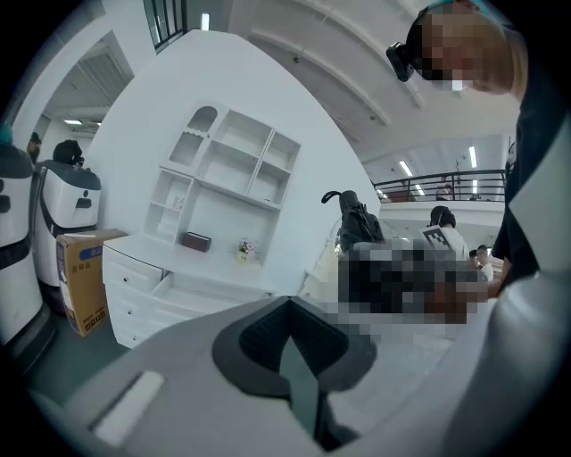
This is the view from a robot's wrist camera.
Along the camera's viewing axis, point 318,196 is 1.4 meters out.
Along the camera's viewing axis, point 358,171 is 1.7 meters out.
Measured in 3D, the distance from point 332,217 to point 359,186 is 0.7 meters.
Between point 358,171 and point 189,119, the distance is 2.0 meters.
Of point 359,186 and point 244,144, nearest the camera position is point 244,144.
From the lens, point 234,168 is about 1.1 meters away.
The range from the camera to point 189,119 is 0.7 meters.
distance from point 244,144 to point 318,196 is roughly 0.9 meters
